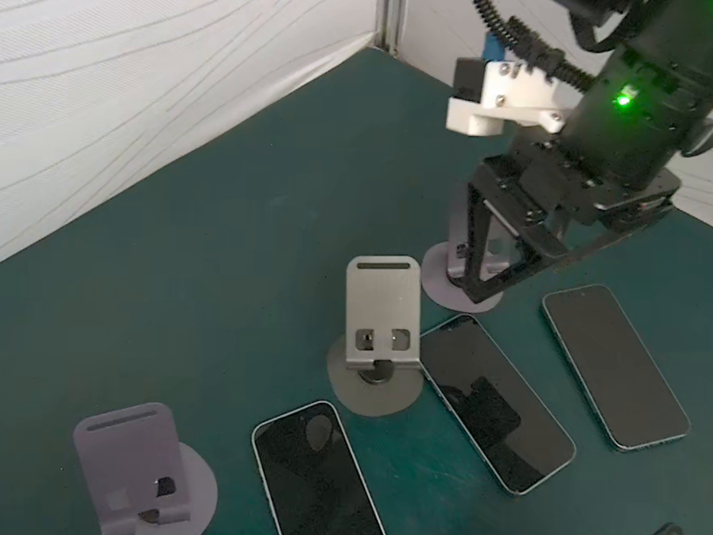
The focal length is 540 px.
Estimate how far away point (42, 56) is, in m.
0.480
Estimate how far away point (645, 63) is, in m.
0.258
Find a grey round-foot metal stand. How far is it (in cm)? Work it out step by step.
Location: (381, 398)
Edge pixels: (326, 364), (413, 402)
Size in pixels = sqrt((413 - 326)**2 + (402 - 364)**2) = 95 px
Real size ~ 8.1 cm
Distance = focal length * real size / size in pixels = 540 * 8.1 / 95 = 46.0 cm
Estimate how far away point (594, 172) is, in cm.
29.1
